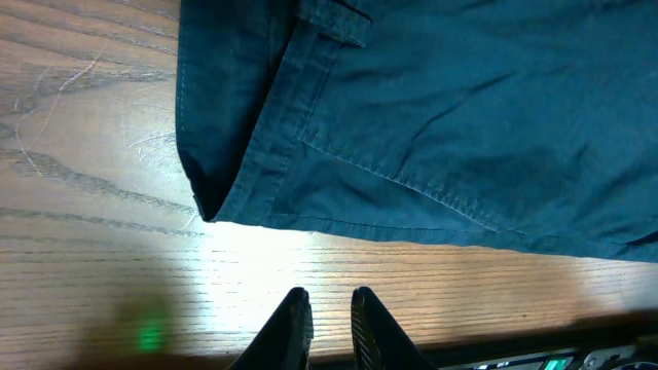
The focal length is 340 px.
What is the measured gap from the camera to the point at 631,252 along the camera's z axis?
1.028ft

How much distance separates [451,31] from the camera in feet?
0.56

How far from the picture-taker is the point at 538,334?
34.2 centimetres

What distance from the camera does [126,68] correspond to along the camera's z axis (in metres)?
0.15

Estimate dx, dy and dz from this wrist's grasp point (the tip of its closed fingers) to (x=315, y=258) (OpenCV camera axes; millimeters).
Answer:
(-10, 14, 125)

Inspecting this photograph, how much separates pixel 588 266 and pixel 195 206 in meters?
0.35

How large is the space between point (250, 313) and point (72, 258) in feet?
0.35

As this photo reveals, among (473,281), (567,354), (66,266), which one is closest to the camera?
(66,266)

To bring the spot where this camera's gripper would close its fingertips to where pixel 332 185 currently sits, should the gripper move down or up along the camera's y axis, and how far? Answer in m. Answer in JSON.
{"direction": "up", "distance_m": 0.034}

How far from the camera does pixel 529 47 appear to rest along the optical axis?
0.19 m

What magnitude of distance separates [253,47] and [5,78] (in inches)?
4.03

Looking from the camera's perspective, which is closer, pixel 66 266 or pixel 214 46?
pixel 214 46

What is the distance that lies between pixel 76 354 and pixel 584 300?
439 millimetres

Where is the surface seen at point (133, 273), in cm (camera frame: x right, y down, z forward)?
(-11.4, 5.0, 18.9)

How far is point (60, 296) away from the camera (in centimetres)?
18.2

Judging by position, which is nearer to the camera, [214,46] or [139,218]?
[214,46]

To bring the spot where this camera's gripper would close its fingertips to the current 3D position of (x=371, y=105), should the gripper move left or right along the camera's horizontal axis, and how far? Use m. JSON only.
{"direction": "right", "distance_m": 0.022}

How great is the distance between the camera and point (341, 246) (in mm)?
223

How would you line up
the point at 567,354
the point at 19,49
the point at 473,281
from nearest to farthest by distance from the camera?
1. the point at 19,49
2. the point at 473,281
3. the point at 567,354

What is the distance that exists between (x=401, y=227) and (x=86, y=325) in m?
0.20

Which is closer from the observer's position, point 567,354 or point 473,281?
point 473,281

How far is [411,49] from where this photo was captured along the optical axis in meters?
0.17

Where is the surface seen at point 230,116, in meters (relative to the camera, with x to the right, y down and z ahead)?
(-0.050, -0.034, 0.165)

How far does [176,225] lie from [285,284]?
0.08 meters

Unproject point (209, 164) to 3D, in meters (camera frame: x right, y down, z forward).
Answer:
(-0.063, -0.011, 0.171)

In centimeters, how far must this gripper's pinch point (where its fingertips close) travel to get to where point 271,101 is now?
9.9

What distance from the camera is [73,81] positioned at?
5.68 inches
